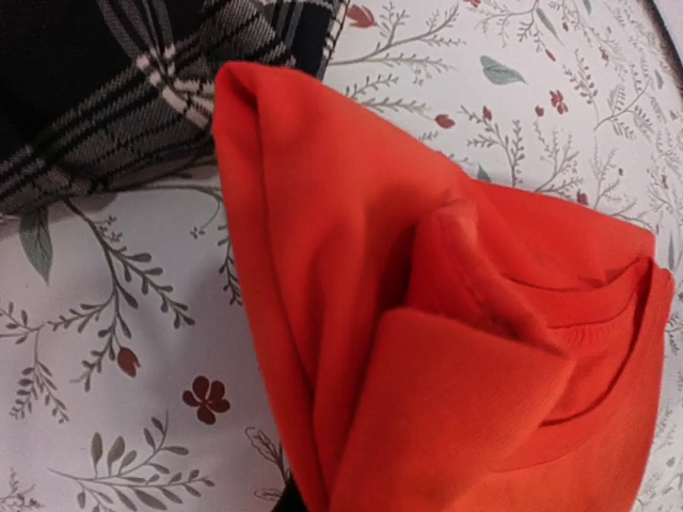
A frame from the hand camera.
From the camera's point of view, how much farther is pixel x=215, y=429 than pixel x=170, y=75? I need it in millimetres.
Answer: roughly 33 millimeters
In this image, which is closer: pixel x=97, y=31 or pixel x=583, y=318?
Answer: pixel x=97, y=31
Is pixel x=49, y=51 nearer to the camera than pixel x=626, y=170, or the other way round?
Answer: pixel x=49, y=51
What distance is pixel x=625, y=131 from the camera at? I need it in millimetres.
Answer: roughly 199 millimeters
